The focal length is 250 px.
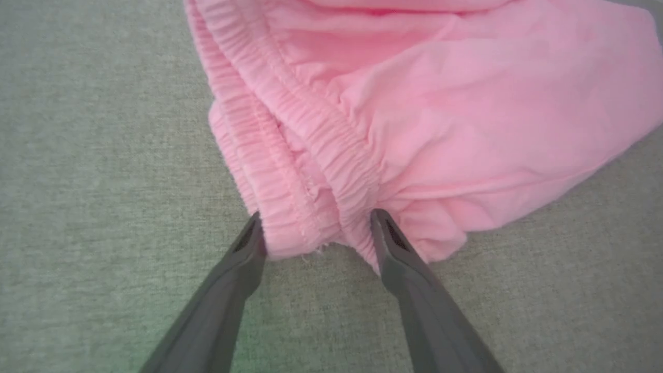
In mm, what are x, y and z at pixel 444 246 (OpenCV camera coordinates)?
(46, 27, 102)

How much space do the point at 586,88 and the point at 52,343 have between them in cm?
24.6

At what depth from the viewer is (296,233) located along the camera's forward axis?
0.284 feet

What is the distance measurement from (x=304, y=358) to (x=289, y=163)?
0.223 feet

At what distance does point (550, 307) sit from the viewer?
0.349ft

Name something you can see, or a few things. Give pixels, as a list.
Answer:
- bunched waistband [290,130]

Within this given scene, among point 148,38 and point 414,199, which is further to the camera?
point 148,38

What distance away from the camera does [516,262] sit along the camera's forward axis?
0.360 ft

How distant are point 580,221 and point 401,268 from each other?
0.386ft

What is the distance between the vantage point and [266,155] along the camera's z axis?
0.094 metres

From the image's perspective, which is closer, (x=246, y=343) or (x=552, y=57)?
(x=246, y=343)

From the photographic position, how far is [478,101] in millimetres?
109

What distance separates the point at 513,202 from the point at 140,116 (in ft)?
0.529

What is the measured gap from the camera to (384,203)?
0.332ft

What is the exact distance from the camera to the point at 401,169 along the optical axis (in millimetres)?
97

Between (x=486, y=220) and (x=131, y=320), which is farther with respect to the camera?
(x=486, y=220)

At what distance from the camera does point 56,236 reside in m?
0.087

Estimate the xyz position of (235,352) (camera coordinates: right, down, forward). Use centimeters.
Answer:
(-3.1, 5.8, 8.4)
